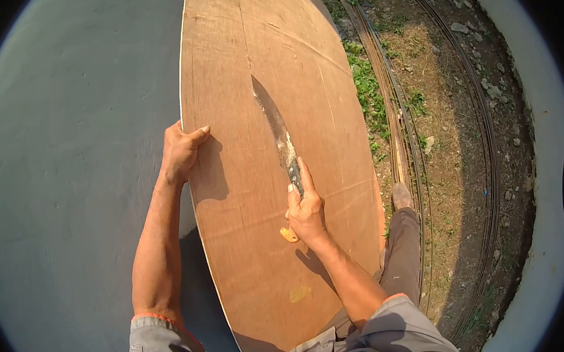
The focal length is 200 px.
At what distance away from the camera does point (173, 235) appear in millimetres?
288

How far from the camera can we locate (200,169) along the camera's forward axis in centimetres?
35.9

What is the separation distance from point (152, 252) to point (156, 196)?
3.60 inches

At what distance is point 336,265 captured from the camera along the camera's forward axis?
1.122 ft

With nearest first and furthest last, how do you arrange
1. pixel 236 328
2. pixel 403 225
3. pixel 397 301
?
pixel 397 301
pixel 236 328
pixel 403 225

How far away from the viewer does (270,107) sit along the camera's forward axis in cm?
44.7

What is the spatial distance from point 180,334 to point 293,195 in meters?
0.322

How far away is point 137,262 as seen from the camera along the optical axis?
0.763ft

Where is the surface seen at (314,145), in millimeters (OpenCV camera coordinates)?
(107, -100, 651)

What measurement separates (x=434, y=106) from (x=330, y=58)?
64.7 centimetres

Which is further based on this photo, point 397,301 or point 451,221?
point 451,221

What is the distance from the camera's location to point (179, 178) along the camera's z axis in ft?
1.014

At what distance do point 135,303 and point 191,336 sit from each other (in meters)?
0.104

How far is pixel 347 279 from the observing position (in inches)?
12.95

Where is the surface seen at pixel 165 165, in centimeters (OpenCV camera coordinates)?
(-19.7, -2.0, 29.8)

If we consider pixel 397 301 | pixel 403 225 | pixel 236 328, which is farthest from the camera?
pixel 403 225

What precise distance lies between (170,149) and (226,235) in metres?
0.202

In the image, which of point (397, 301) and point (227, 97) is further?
point (227, 97)

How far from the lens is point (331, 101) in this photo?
31.37 inches

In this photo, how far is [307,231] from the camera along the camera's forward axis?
358mm

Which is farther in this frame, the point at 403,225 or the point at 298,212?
the point at 403,225

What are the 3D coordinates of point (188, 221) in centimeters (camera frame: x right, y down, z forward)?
(-20.1, 9.6, 39.3)

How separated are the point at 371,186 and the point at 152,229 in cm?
104.3
